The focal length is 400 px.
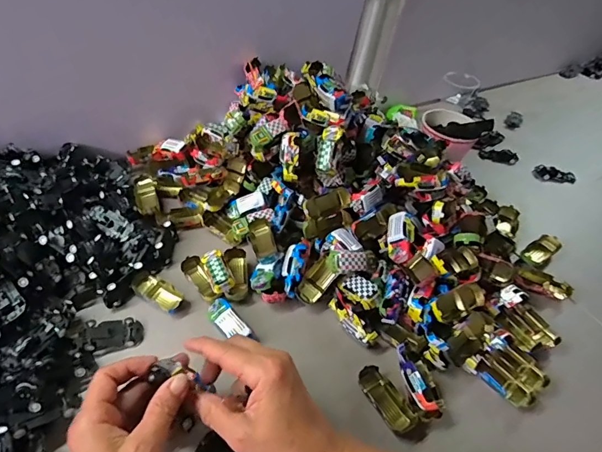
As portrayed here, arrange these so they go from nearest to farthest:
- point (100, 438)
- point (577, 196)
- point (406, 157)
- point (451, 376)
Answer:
point (100, 438), point (451, 376), point (406, 157), point (577, 196)

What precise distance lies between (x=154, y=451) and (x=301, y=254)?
0.255 metres

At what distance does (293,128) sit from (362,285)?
0.228 metres

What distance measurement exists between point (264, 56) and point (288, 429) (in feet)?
1.839

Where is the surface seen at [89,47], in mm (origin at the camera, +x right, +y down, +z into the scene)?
(-350, -296, 612)

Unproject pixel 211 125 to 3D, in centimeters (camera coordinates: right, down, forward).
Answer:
(-13.6, -15.3, 58.3)

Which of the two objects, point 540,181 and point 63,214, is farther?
point 540,181

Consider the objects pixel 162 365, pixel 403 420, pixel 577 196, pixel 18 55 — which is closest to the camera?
pixel 162 365

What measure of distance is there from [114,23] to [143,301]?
1.538ft

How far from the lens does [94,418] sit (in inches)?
10.75

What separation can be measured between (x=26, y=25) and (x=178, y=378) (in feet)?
2.017

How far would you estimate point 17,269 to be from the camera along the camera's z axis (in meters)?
0.379

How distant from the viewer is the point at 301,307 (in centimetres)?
46.5

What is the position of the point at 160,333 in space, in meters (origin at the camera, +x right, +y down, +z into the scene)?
(-0.153, 0.116, 0.423)

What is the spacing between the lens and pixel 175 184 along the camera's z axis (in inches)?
23.01

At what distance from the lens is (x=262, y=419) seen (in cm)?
29.3

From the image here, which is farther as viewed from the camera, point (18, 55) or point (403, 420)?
point (18, 55)

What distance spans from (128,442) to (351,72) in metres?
0.614

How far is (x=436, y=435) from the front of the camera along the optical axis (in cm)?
39.9

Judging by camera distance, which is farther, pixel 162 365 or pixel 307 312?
pixel 307 312

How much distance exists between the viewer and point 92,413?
0.903 feet

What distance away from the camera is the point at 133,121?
0.652m

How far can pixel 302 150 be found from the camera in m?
0.534
